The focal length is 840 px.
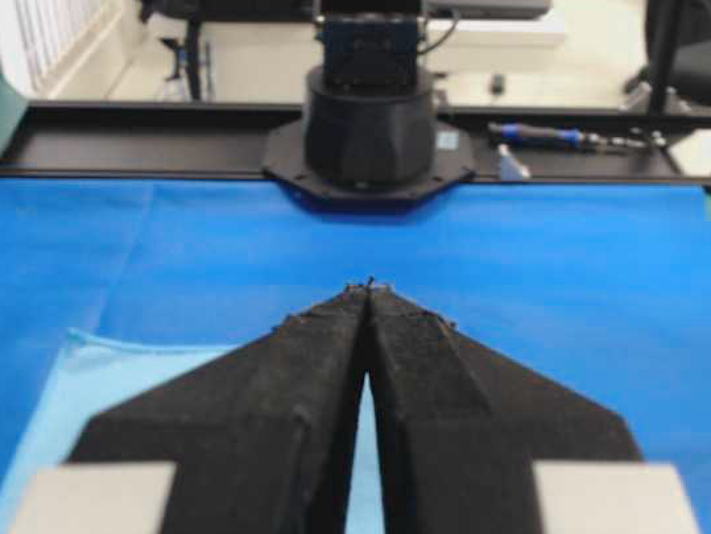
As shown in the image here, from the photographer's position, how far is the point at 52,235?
2.440ft

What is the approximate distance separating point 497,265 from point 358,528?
1.099 feet

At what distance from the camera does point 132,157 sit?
2.853ft

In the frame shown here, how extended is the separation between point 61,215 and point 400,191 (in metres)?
0.31

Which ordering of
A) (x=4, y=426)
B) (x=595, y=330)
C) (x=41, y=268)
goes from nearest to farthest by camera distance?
1. (x=4, y=426)
2. (x=595, y=330)
3. (x=41, y=268)

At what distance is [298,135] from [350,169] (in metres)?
0.13

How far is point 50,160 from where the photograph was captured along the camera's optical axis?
2.835ft

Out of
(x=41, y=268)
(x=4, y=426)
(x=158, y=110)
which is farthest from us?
(x=158, y=110)

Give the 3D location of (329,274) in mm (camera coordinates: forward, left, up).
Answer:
(688, 22, -6)

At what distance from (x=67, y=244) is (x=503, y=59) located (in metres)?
0.96

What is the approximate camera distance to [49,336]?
2.021 feet

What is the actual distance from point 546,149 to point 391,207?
0.22 meters

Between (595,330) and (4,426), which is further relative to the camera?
(595,330)

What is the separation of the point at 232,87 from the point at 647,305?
7.316 ft

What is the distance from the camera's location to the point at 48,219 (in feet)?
2.52

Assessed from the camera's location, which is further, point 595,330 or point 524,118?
point 524,118

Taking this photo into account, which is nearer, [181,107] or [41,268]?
[41,268]

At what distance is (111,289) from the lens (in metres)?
0.67

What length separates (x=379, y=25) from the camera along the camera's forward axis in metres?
0.70

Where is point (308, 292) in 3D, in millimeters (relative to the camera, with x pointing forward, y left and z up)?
(666, 38, -20)

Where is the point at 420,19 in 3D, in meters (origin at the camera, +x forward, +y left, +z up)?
(0.704, -0.054, 0.207)

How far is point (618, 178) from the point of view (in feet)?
2.77

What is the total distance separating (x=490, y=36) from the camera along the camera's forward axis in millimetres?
1451
